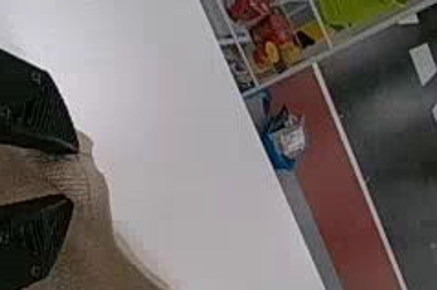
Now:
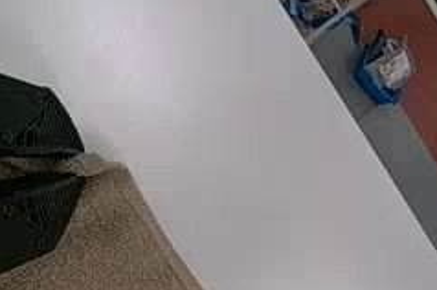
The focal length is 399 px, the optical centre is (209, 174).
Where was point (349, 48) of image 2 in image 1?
[260, 116]
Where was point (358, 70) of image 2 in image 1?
[264, 136]
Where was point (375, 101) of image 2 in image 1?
[274, 167]
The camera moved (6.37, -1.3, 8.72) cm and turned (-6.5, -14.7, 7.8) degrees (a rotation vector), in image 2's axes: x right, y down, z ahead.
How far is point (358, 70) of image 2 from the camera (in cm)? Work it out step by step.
In image 1: (264, 136)
Lens distortion: small
Without the rotation = (264, 136) rotated by (6.5, 14.7, -7.8) degrees = (367, 70)
Parallax in x = 367 − 358 = 9 px, too small to triangulate
Depth by eye ≈ 168.0 cm
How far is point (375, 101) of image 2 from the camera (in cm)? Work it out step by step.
In image 1: (274, 167)
Lens distortion: small
Without the rotation = (274, 167) rotated by (6.5, 14.7, -7.8) degrees = (382, 102)
Parallax in x = 382 − 375 = 7 px, too small to triangulate
Depth by eye ≈ 168.8 cm
